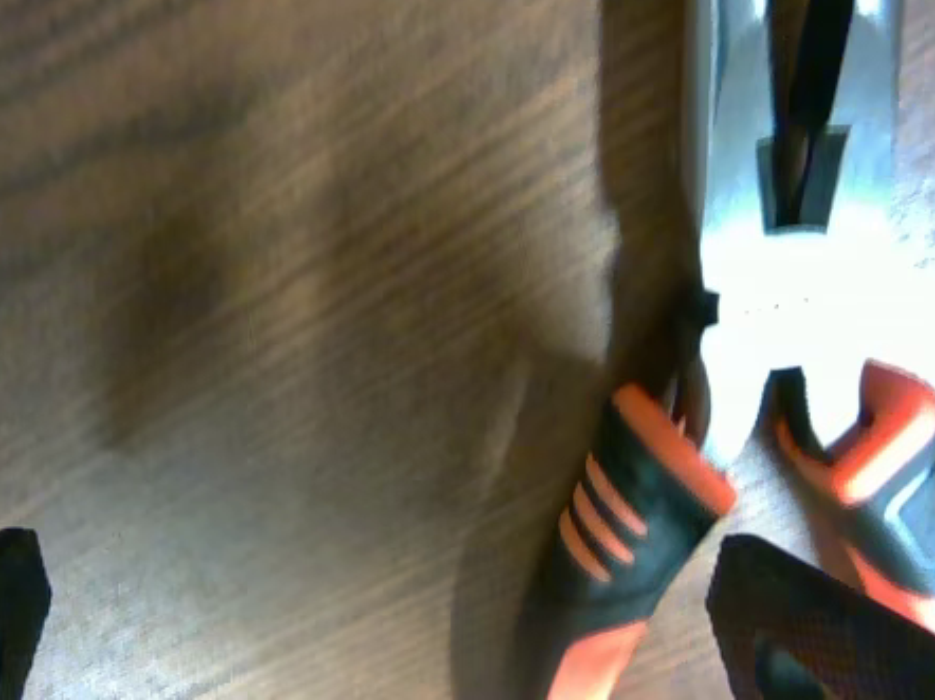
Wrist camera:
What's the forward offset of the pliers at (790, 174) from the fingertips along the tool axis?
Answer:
10 millimeters
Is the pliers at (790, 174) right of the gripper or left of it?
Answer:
Right
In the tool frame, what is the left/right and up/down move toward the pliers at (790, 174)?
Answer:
Right: 50 millimeters and up: 53 millimeters
